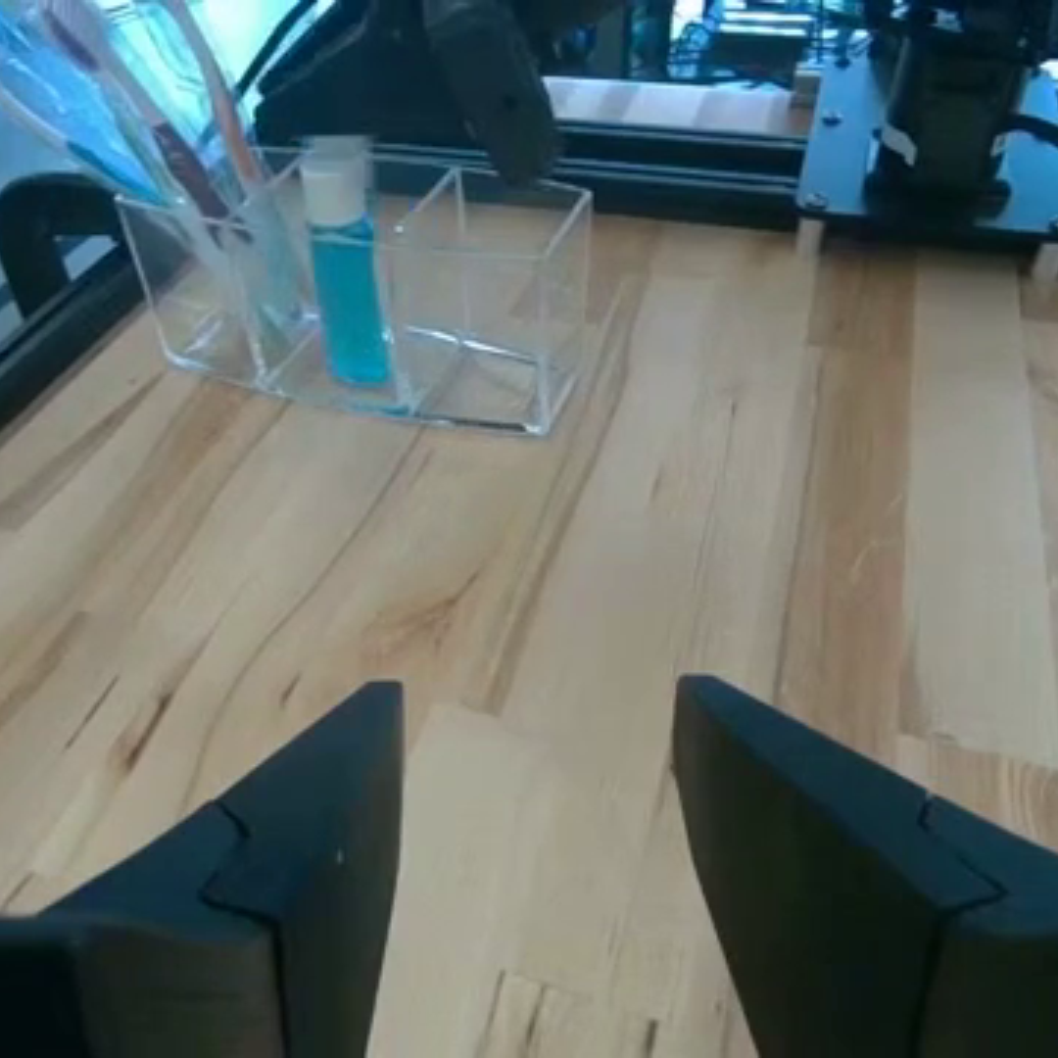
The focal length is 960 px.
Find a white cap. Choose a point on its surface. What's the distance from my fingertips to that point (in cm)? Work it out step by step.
Where the fingertips would meet: at (550, 704), depth ≈ 11.0 cm
White cap: at (333, 166), depth ≈ 34.9 cm
Ahead = object depth - fingertip depth = 34.9 - 11.0 = 23.9 cm
Right of the fingertips ≈ -5.7 cm
Down from the fingertips ≈ -15.5 cm
Distance = √(ahead² + right² + down²) = √(23.9² + (-5.7)² + (-15.5)²) = 29.1 cm
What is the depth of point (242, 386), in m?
0.41
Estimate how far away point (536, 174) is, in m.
0.28
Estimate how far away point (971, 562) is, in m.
0.32
